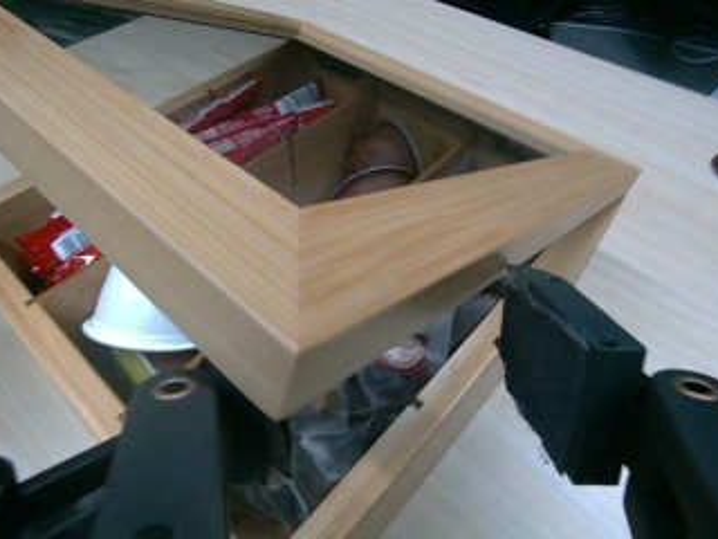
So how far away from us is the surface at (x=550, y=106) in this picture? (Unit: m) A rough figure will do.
0.40 metres

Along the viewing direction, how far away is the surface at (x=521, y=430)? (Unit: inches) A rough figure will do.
9 inches

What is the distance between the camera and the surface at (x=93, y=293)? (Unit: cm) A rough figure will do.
21 centimetres

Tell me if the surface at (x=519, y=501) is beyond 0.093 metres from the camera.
Yes

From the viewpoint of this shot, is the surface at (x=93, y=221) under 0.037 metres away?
No

